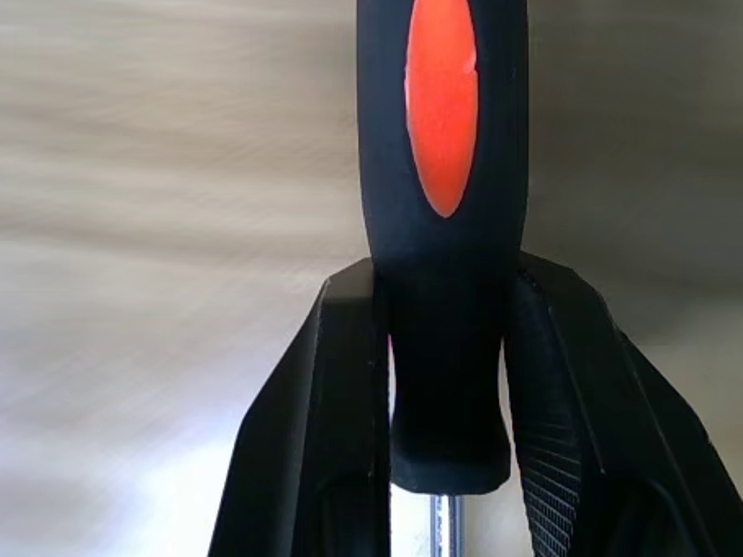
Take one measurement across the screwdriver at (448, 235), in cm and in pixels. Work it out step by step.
Physical size ≈ 2.1 cm
Edge pixels: (369, 235), (521, 235)
Size in the image = 521 − 369 = 152 px
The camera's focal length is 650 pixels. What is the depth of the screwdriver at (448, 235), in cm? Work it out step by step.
Depth = focal length × physical size / size in the image = 650 × 2.1 / 152 = 9.0 cm
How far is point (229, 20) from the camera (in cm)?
12.2
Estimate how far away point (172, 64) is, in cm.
12.4
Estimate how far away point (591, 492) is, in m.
0.060
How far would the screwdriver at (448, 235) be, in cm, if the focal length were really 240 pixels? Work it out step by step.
Depth = focal length × physical size / size in the image = 240 × 2.1 / 152 = 3.3 cm
